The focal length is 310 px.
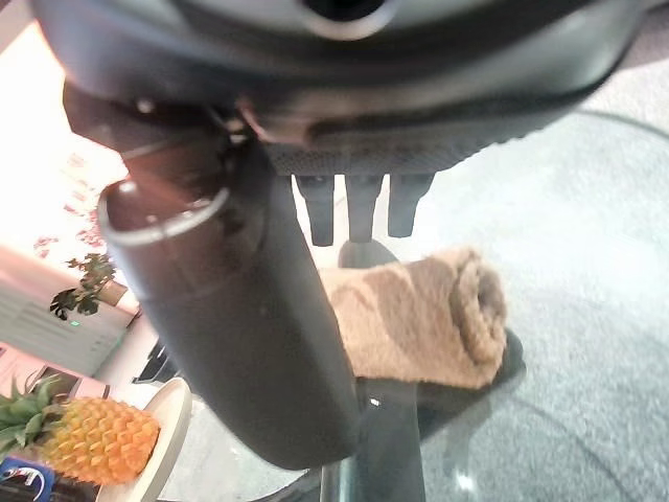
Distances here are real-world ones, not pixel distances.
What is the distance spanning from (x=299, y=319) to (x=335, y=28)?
4.6 centimetres

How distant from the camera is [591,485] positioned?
35.9 centimetres

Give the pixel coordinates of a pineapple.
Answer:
(89, 440)

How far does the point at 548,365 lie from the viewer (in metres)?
0.462

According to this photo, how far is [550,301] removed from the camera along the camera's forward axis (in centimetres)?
52.1

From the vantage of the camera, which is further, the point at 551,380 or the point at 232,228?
the point at 551,380

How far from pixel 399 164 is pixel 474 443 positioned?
1.751 ft

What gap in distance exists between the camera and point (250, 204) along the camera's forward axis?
0.158 feet

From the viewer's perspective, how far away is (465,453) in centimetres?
46.6

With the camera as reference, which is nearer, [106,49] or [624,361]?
[106,49]

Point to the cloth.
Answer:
(418, 315)

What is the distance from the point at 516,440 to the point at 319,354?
0.499 metres

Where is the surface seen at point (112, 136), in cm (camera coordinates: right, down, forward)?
(-3.0, -1.7, 4.3)

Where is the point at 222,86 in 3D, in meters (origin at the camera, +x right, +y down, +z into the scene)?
(-0.014, -0.022, 0.040)

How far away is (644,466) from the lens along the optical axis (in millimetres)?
341

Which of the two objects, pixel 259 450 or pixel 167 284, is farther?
pixel 259 450

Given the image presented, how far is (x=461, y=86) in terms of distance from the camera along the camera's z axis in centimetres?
4.2

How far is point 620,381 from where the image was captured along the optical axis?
1.314 feet
